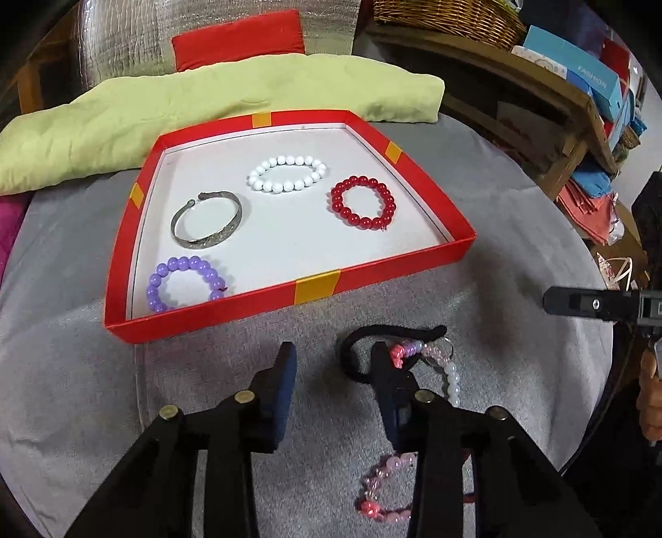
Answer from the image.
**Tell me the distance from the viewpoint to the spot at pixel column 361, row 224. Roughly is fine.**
19 cm.

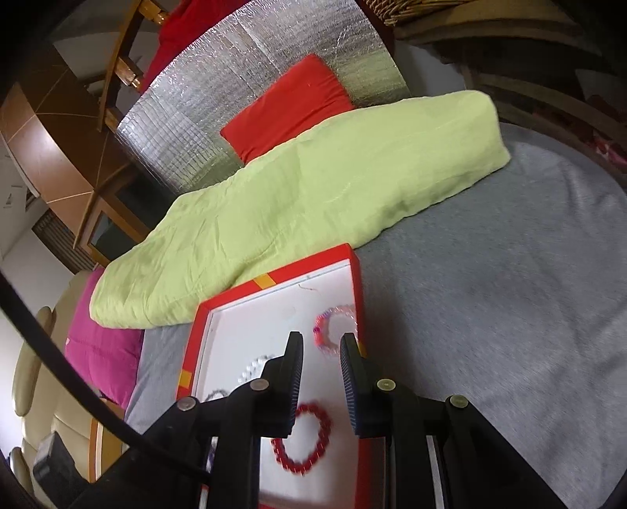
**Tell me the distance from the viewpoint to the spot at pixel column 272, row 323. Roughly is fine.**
28 cm.

